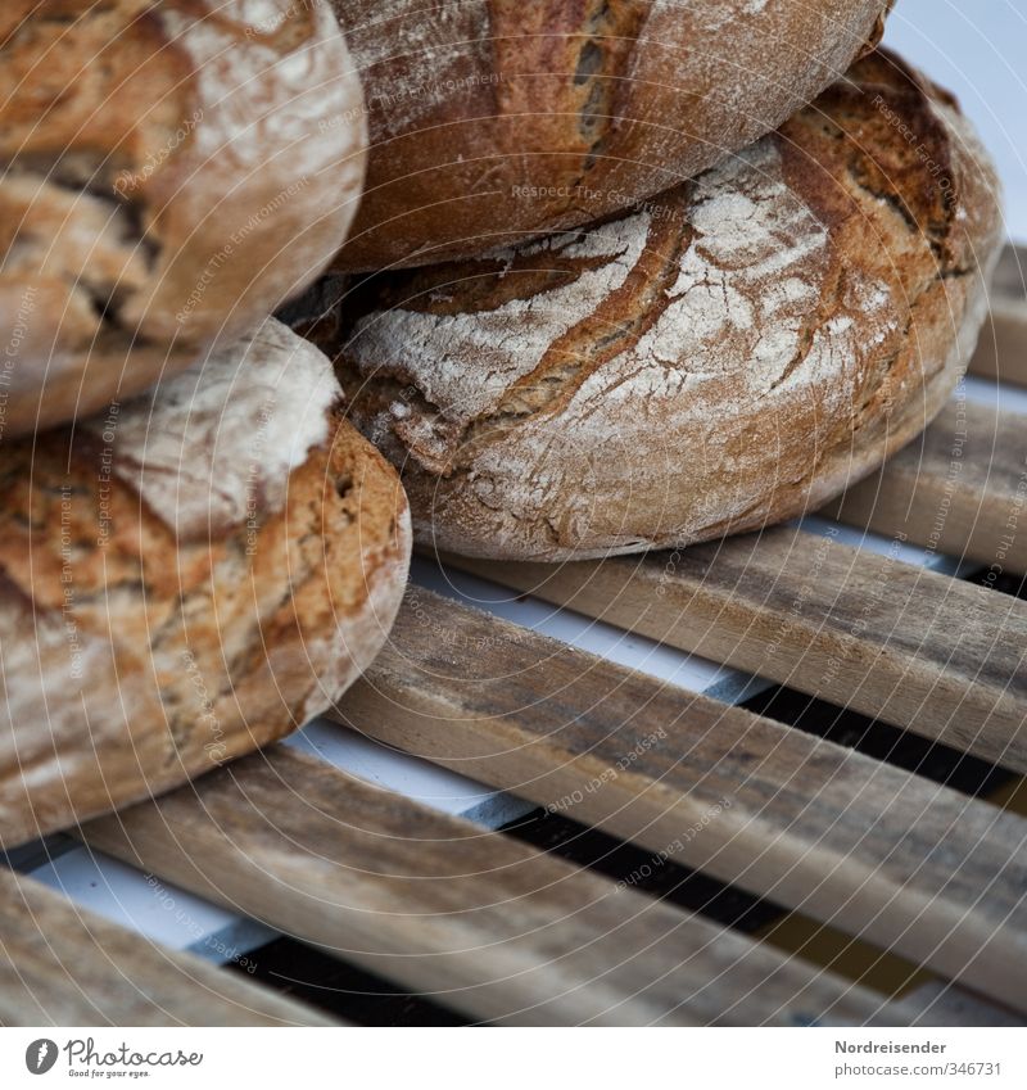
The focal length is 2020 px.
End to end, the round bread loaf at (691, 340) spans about 26.0 cm.
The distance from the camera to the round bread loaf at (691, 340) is 79.0 cm.
